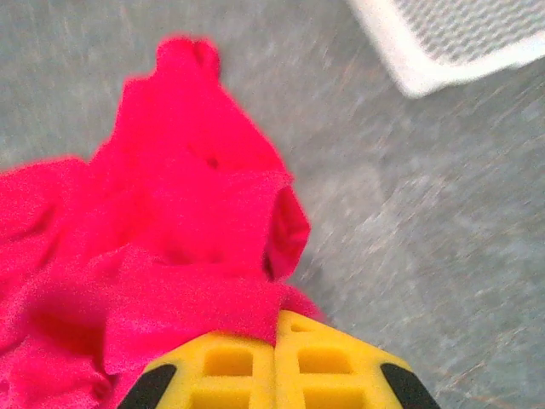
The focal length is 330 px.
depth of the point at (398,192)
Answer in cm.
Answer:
31.4 cm
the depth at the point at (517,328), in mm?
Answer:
283 mm
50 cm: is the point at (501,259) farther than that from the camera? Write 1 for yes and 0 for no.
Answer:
0
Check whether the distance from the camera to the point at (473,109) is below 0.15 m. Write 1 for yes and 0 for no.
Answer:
0
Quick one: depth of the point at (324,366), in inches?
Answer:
2.9 in
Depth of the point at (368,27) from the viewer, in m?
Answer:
0.341 m
